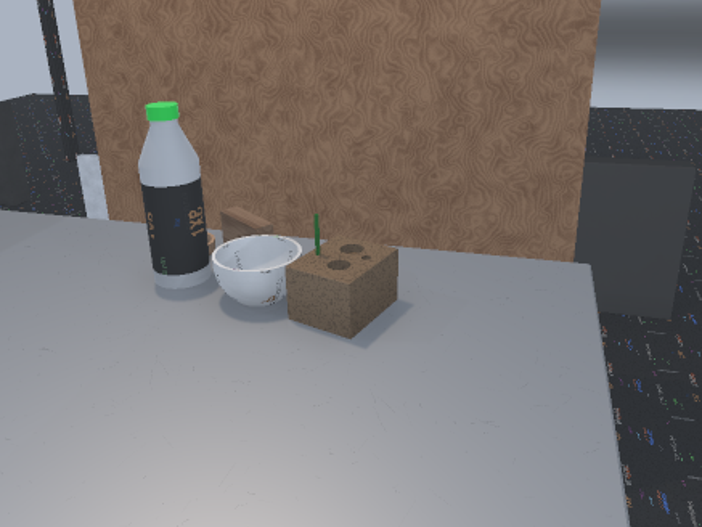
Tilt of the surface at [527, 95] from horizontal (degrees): 90
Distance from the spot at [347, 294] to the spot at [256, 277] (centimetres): 9
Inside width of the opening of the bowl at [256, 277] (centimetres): 8
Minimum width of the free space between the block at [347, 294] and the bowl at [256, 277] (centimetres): 1
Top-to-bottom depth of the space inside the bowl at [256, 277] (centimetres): 4
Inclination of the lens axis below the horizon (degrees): 25
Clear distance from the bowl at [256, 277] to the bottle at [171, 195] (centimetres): 3
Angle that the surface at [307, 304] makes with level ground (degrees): 90
